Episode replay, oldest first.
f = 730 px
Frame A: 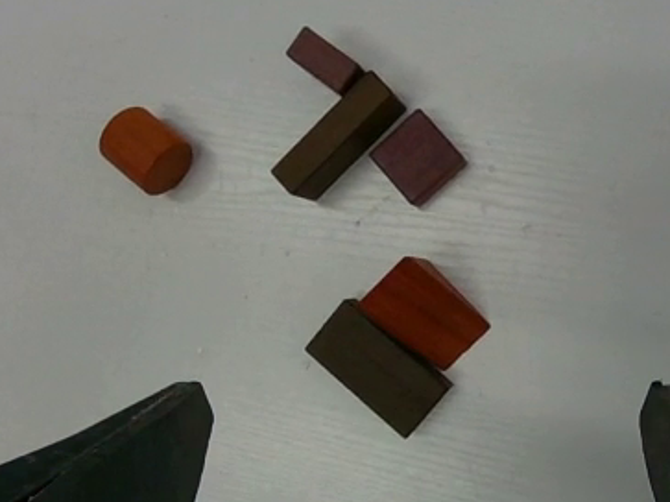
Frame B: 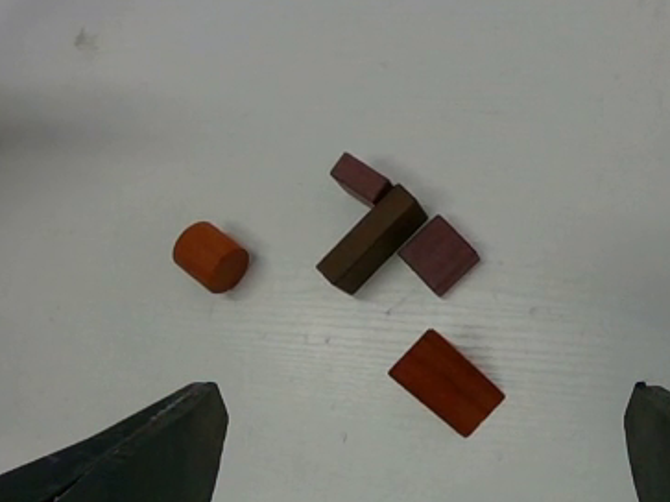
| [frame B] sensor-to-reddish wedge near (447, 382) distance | 34 cm |
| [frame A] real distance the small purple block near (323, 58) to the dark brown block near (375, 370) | 13 cm |
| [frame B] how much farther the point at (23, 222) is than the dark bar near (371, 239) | 11 cm |
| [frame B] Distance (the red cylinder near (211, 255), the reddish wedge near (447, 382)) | 14 cm |
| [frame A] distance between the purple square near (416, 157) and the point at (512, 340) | 9 cm |
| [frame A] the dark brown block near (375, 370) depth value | 31 cm |
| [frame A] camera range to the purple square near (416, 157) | 31 cm |
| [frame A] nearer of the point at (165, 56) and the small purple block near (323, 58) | The small purple block near (323, 58) |
